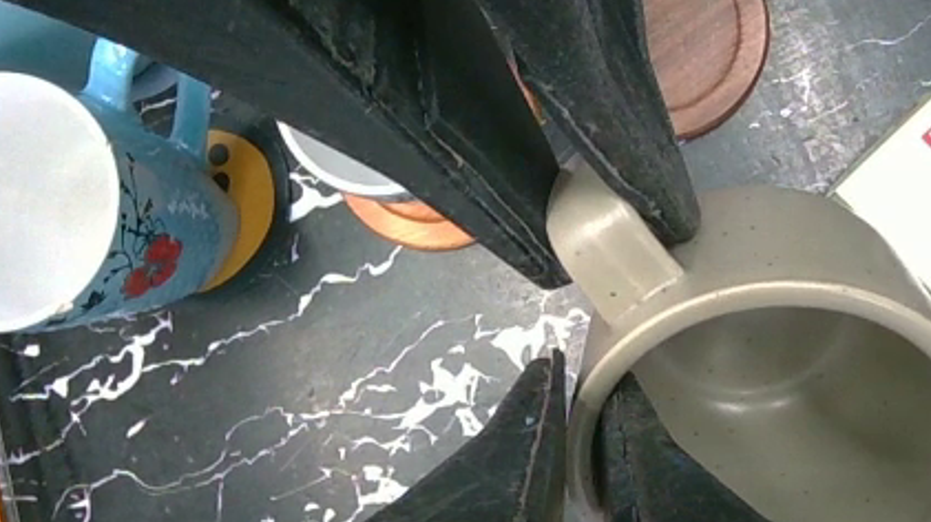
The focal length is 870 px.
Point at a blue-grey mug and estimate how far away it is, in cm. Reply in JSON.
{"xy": [54, 215], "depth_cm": 29.7}
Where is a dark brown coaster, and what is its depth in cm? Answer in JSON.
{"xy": [704, 1], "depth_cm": 34.9}
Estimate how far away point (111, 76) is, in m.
0.284
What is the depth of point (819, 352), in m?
0.176
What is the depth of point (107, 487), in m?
0.374
